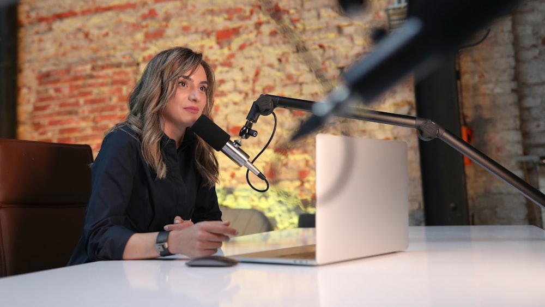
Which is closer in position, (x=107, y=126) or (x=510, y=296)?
(x=510, y=296)

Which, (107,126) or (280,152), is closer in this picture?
(280,152)

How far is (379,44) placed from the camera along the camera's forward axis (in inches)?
8.7

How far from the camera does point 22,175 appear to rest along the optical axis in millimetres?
1256

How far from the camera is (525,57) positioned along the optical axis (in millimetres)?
2674

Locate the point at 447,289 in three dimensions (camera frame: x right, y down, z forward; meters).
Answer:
(0.18, 0.14, 0.51)

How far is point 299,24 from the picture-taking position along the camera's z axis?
23cm

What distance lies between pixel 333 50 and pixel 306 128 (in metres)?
0.18

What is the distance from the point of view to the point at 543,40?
8.63ft

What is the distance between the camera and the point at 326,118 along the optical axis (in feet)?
0.86

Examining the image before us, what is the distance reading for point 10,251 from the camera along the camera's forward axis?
1193mm

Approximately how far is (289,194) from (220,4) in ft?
9.67

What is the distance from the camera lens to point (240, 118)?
319 cm

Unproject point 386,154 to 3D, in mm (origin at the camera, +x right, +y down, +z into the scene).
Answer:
(183, 2, 803)

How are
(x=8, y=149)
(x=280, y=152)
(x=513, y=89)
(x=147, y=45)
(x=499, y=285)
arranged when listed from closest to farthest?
(x=280, y=152), (x=499, y=285), (x=8, y=149), (x=513, y=89), (x=147, y=45)

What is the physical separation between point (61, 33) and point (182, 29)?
95cm

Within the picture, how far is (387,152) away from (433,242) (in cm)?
33

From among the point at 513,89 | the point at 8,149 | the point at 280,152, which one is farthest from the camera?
the point at 513,89

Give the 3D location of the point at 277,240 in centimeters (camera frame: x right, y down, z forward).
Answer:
(1, 20, 117)

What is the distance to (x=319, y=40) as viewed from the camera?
9.47 feet

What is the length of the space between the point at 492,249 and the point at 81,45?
3326 mm

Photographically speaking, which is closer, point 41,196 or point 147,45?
point 41,196

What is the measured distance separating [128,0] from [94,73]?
56cm
